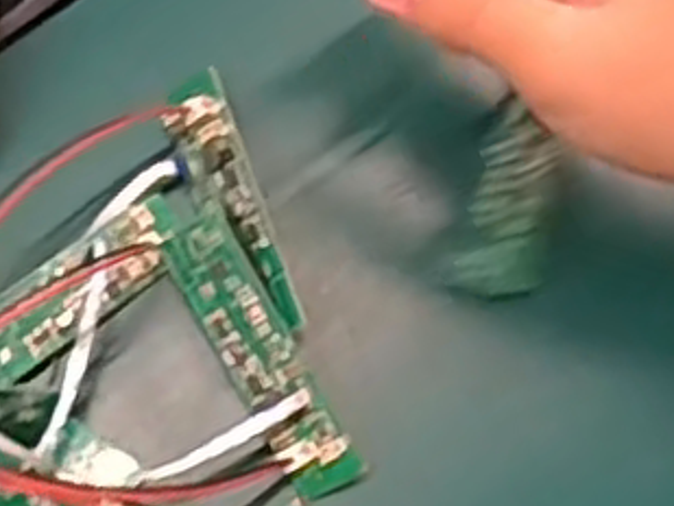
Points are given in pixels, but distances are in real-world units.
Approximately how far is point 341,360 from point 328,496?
39 mm

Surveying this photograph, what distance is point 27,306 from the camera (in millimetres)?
375

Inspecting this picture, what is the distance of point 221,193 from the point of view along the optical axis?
1.267 ft

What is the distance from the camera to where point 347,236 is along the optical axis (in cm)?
39.4

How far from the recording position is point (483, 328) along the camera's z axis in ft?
1.262

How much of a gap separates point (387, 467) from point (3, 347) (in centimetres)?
11.4

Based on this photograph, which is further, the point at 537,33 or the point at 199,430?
the point at 199,430

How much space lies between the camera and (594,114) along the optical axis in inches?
12.12

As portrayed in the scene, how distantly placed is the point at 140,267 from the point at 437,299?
0.086 meters

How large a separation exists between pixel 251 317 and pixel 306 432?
3.5 centimetres

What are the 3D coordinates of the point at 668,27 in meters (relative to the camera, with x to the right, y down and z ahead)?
(0.074, -0.050, 0.303)

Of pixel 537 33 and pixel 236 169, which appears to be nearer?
pixel 537 33

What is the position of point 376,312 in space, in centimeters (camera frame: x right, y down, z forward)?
(1.1, 1.7, 38.9)

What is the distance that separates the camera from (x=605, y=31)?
0.302 meters

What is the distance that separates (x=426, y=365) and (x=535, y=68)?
11.2 cm

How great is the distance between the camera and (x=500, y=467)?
379 millimetres

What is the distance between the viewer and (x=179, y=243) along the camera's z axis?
37.4 centimetres

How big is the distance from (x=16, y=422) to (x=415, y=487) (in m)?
0.114

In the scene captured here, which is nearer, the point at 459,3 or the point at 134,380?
the point at 459,3

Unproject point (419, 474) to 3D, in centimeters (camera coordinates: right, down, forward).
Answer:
(2.3, 6.2, 38.1)

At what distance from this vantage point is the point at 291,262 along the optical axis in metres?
0.394
